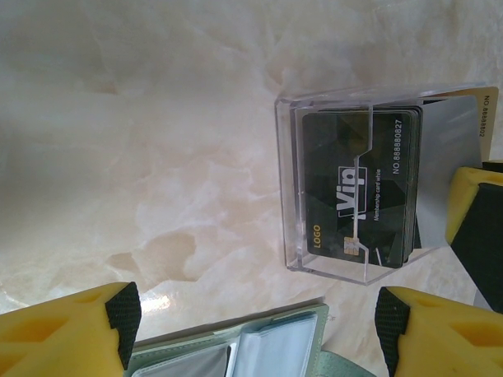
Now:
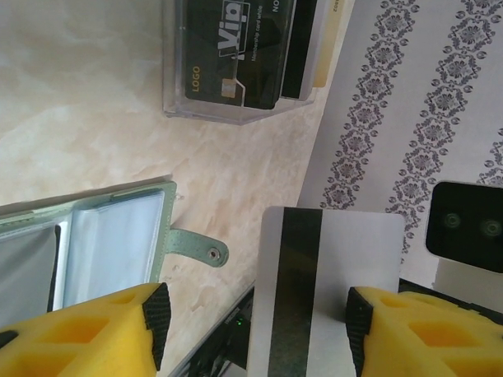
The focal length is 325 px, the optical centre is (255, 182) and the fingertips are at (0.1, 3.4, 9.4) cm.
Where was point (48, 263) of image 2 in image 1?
out of view
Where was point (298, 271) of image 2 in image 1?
out of view
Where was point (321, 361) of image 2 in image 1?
out of view
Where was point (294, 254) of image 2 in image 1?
out of view
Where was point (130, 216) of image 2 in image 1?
[286, 339]
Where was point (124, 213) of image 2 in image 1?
[281, 336]
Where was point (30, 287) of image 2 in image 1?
out of view
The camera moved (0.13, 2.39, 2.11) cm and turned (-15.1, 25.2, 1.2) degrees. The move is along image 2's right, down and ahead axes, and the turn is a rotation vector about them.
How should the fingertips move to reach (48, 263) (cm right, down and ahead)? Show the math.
In image 1: out of view, so can't triangulate
Depth ≈ 15.0 cm
Right of the camera ≈ -9.7 cm
Down from the camera ≈ 3.8 cm
Offset = (right, down, depth) - fingertips = (-9.7, 3.8, 15.0) - (0.1, 3.4, 9.4) = (-9.8, 0.4, 5.6) cm
Between the fingers? no
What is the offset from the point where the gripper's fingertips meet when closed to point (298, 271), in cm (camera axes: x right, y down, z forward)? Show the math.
In image 1: out of view, so can't triangulate
Depth ≈ 8.5 cm
Right of the camera = (x - centre x) × depth / focal length = (298 - 255) × 8.5 / 325 = 1.1 cm
Down from the camera = (y - centre y) × depth / focal length = (271 - 182) × 8.5 / 325 = 2.3 cm
Offset = (right, down, depth) - fingertips = (1.1, 2.3, 8.5) - (0.1, 3.4, 9.4) = (1.0, -1.1, -0.9) cm
Between the fingers? maybe
